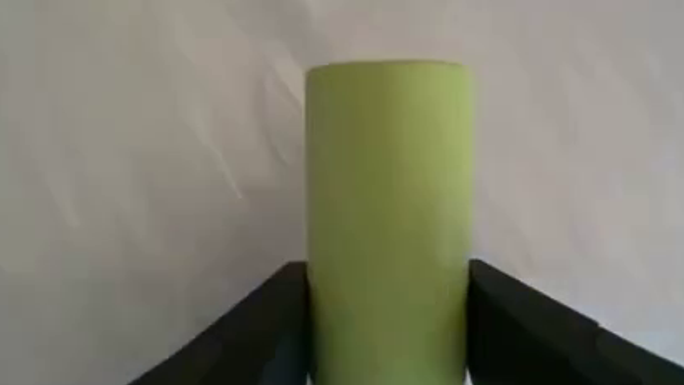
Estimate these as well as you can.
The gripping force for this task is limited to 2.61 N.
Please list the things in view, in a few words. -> Green cylinder, black gripper fingers, pale surface.
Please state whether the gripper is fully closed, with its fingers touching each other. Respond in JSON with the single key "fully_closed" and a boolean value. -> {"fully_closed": false}
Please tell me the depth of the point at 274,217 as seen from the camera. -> Approx. 13.0 cm
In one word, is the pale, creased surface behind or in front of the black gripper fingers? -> Behind
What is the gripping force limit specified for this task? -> The gripping force limit is 2.61 N.
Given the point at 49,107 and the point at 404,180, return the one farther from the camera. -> The point at 49,107
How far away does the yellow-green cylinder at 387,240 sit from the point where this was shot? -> Approx. 8.8 cm
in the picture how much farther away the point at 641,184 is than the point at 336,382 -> Approx. 4.6 cm
